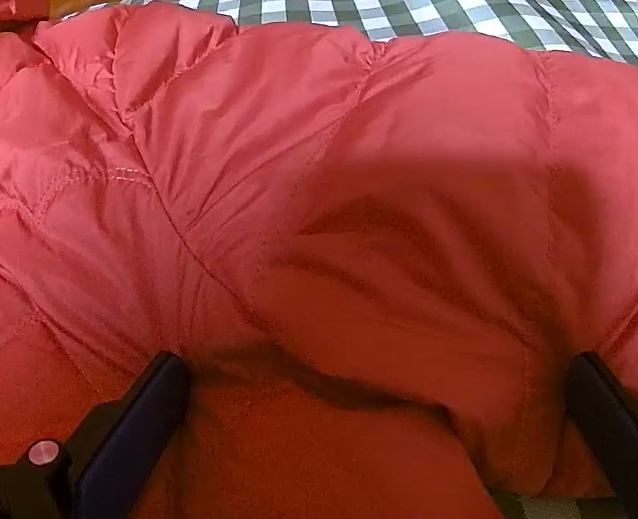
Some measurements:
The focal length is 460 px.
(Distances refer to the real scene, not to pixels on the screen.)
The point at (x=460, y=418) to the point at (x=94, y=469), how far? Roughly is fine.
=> Approx. 8 cm
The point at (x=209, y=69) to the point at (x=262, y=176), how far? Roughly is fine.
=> Approx. 6 cm
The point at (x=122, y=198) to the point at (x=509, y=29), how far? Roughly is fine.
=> Approx. 20 cm
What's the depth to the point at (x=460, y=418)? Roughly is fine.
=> Approx. 10 cm
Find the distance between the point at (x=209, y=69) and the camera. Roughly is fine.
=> Approx. 16 cm
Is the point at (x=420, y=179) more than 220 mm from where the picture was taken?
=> No
